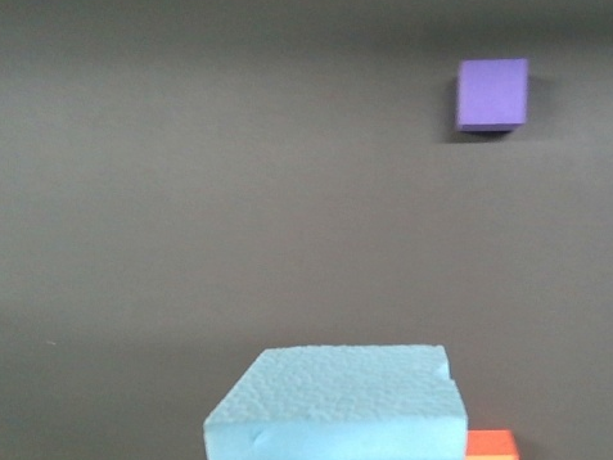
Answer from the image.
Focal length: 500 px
Q: Measure the width of the purple block from the image. I need it in cm. A rough figure will do.
A: 6 centimetres
Q: How far back from the lens is the purple block (cm)? A rough figure will do.
A: 47 centimetres
